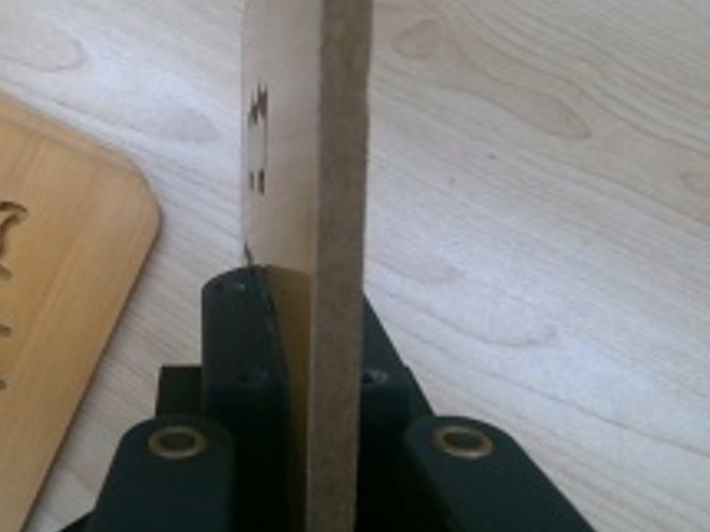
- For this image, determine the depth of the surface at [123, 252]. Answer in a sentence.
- In this image, the depth of the surface at [123, 252] is roughly 20.5 centimetres.
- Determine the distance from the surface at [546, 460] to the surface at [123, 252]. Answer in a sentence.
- distance from the surface at [546, 460] to the surface at [123, 252] is roughly 13.6 centimetres
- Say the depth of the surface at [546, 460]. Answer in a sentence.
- Relative to the camera, the surface at [546, 460] sits at a depth of 21.6 centimetres.
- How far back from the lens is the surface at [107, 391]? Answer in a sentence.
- From the viewpoint of this photo, the surface at [107, 391] is 20.6 centimetres away.
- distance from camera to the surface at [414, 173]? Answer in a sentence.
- Measured from the camera, the surface at [414, 173] is 22.4 centimetres away.
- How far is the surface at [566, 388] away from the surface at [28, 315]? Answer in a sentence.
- As the crow flies, the surface at [566, 388] to the surface at [28, 315] is 15.8 centimetres.
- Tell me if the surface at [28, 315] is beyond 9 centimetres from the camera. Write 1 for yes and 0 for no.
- 1
